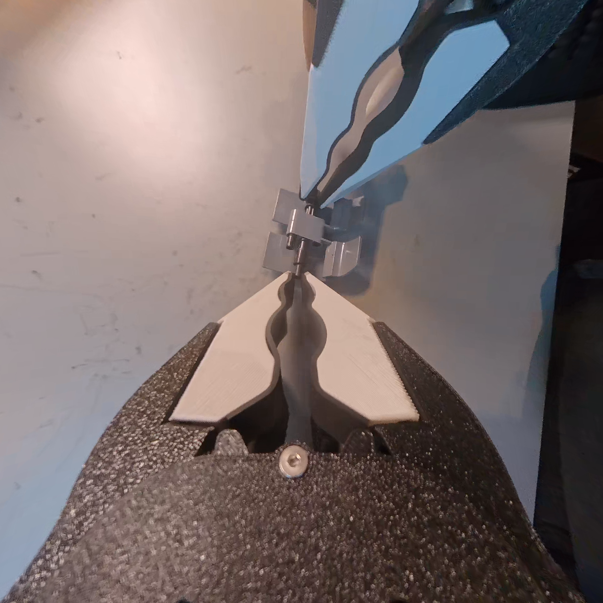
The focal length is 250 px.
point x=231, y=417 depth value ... 64 millimeters
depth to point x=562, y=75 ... 186 millimeters
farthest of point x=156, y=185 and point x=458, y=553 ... Point x=156, y=185
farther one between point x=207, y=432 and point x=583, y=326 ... Point x=583, y=326
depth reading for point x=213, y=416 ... 64 millimeters
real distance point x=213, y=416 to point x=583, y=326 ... 213 millimeters
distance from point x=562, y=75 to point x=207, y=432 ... 318 millimeters
